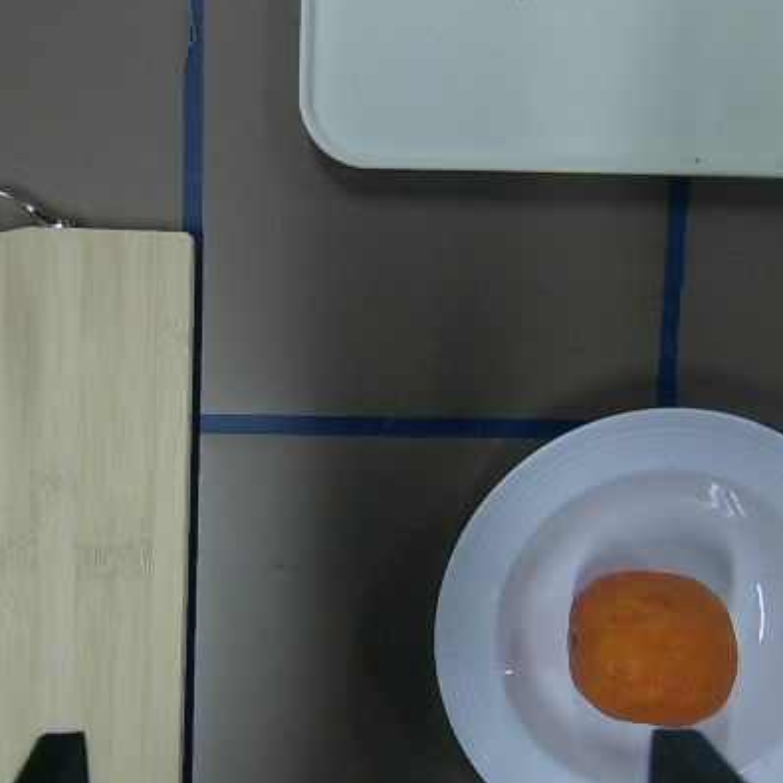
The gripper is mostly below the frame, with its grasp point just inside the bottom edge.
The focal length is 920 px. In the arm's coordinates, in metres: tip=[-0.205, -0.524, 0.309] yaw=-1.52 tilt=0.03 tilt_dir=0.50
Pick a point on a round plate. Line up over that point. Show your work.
Round plate: at (694, 492)
Where the gripper would land: (322, 491)
Offset right in the picture ≈ 0.183 m
Offset up in the picture ≈ 0.001 m
Picture right, in the arm's axes = (cos(yaw), sin(yaw)) = (cos(-1.52), sin(-1.52)) = (0.051, -0.999)
Picture up, in the arm's axes = (-sin(yaw), cos(yaw)) = (0.999, 0.051)
Move = offset right × picture right + offset up × picture up = 0.183 × (0.051, -0.999) + 0.001 × (0.999, 0.051) = (0.010, -0.183) m
New position = tip + move = (-0.205, -0.524) + (0.010, -0.183) = (-0.195, -0.707) m
Distance to move = √(0.010² + (-0.183)²) = 0.183 m
Lined up to begin with (within 0.02 m)? 0.183 ≥ 0.02, so no
